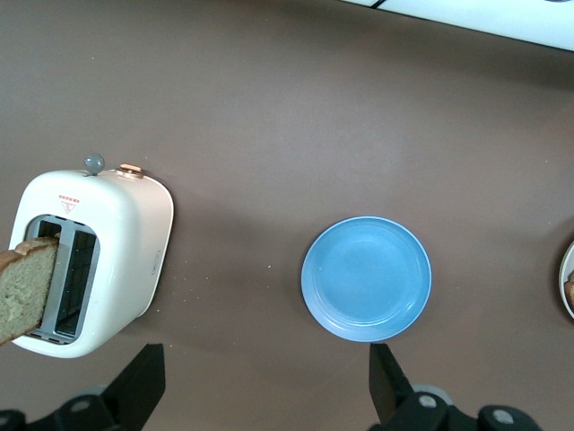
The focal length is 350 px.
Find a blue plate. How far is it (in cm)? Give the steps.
Location: (365, 276)
Endpoints: (301, 279), (430, 279)
Apparent span = 430 - 301 = 129 px
Physical span ≈ 19.9 cm
Distance = focal length × physical span / apparent span = 350 × 19.9 / 129 = 54.0 cm
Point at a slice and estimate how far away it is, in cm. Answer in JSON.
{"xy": [27, 267], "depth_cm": 36.7}
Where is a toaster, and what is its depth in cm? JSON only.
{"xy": [110, 217], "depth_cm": 39.2}
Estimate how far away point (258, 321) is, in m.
0.571
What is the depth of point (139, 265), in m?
0.459
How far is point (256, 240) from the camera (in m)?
0.555
